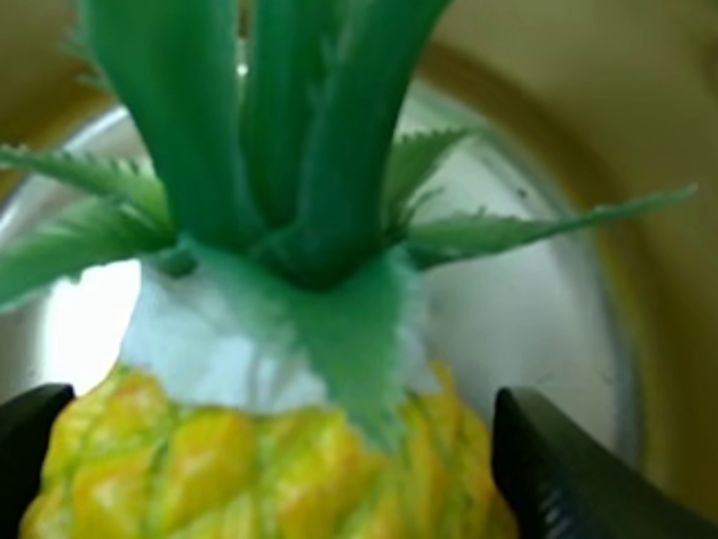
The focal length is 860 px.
Tell me which of the spot at (3, 215) and the pineapple at (270, 535) sits nearer to the lens.
The pineapple at (270, 535)
Compute the depth of the spot at (685, 102) in camera coordinates.
10.2 centimeters
Length of the straight line joining the pineapple at (270, 535) and the spot at (3, 215)?
8.9 centimeters
Estimate the distance between the camera and the spot at (222, 239).
9.6 centimeters
How far does the camera sit from the spot at (255, 469)?
8.2 centimeters
distance from camera to the spot at (641, 164)?
12.0 centimeters
Which one is more distant from the lens: the spot at (701, 303) or the spot at (215, 506)?
The spot at (701, 303)
need distance the spot at (255, 469) to the spot at (685, 102)
6.6 centimeters
